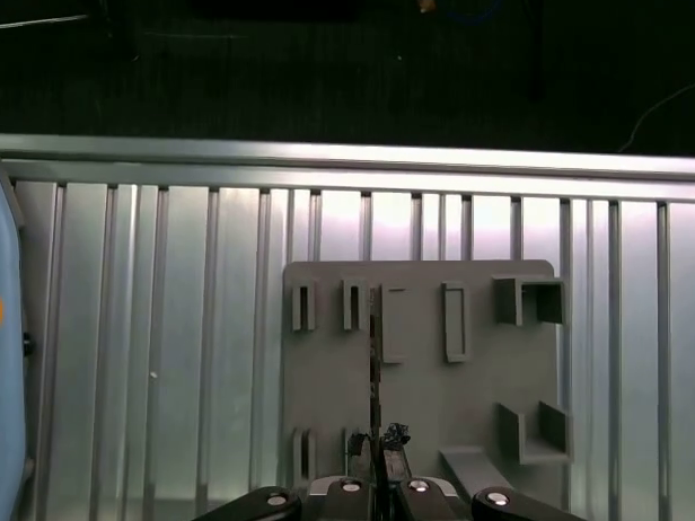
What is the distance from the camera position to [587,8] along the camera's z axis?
125.4 centimetres

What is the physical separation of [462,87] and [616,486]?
1094 millimetres

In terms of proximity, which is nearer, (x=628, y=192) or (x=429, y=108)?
(x=628, y=192)

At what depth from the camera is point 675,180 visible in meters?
0.36

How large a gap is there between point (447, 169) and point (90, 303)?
296 mm

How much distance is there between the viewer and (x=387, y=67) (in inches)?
47.91

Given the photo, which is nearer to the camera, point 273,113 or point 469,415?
point 469,415

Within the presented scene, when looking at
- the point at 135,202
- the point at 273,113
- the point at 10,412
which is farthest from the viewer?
the point at 273,113

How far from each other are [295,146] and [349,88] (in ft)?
3.07

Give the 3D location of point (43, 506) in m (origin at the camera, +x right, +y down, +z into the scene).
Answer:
(-0.229, 0.186, 0.330)

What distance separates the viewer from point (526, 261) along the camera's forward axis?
0.35 metres

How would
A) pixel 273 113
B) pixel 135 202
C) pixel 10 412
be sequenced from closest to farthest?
pixel 10 412 < pixel 135 202 < pixel 273 113

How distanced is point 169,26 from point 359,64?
0.52 meters

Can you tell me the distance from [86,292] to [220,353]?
4.47 inches

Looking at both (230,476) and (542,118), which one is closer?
(230,476)

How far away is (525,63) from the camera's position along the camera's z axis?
1231 millimetres

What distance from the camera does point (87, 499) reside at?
1.087 feet

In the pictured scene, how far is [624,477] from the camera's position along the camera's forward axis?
34.3 centimetres

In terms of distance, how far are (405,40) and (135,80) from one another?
734 millimetres

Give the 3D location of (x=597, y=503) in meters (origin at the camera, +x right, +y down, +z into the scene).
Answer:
(0.194, 0.189, 0.341)

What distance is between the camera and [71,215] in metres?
0.34

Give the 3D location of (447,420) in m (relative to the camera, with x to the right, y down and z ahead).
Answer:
(0.076, 0.121, 0.336)

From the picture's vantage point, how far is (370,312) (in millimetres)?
331
